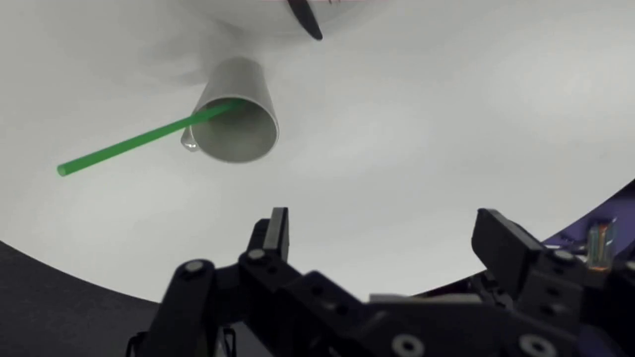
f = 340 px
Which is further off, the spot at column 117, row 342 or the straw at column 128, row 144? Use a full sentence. Between the spot at column 117, row 342 and the straw at column 128, row 144, the one lying at greater depth is the spot at column 117, row 342.
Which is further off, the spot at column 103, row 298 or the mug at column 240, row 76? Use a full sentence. Between the spot at column 103, row 298 and the mug at column 240, row 76, the one lying at greater depth is the spot at column 103, row 298.
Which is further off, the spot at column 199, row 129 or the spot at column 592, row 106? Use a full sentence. Between the spot at column 199, row 129 and the spot at column 592, row 106, the one lying at greater depth is the spot at column 592, row 106.
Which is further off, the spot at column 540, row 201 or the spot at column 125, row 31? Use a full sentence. Between the spot at column 540, row 201 and the spot at column 125, row 31, the one lying at greater depth is the spot at column 540, row 201.
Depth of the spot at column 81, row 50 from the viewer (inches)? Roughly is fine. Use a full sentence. Measured from the camera, the spot at column 81, row 50 is 15 inches away.
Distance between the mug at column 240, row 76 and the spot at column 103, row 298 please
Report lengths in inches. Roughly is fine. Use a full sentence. In the real scene, the mug at column 240, row 76 and the spot at column 103, row 298 are separated by 100 inches, point to point.
